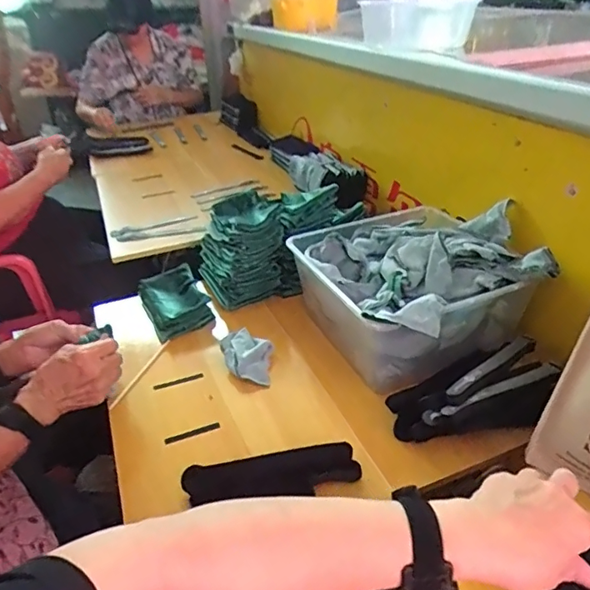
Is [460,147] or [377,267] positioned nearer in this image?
[377,267]

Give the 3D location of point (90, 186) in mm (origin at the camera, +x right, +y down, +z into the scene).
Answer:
(-645, -343, 1596)

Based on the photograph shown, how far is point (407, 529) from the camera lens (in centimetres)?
33.9

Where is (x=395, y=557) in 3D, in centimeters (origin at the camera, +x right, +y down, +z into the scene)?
(6.6, 17.2, 33.2)

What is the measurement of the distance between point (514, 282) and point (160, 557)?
1.917 feet

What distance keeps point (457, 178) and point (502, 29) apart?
4.782 ft

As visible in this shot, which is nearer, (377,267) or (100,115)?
(377,267)

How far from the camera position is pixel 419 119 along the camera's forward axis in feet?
4.38

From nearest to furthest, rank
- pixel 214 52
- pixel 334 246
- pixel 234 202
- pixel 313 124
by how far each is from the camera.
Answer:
pixel 334 246
pixel 234 202
pixel 313 124
pixel 214 52

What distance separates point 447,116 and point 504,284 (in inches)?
29.39

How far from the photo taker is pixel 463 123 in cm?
130.5

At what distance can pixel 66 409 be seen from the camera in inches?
25.92

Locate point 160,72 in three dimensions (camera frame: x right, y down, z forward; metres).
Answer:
(-0.532, -0.882, 2.003)

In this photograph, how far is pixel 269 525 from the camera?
32.2 cm

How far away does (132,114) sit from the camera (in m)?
2.24

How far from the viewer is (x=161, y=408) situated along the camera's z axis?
82.4 cm

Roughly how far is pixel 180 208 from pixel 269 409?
0.63m

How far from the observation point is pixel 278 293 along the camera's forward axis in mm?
987

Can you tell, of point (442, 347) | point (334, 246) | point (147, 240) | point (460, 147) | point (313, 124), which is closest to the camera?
point (442, 347)

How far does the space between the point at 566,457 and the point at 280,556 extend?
1.171ft

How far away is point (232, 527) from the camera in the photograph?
325 mm

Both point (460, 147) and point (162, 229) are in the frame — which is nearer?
point (162, 229)

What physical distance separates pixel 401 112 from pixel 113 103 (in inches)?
53.95
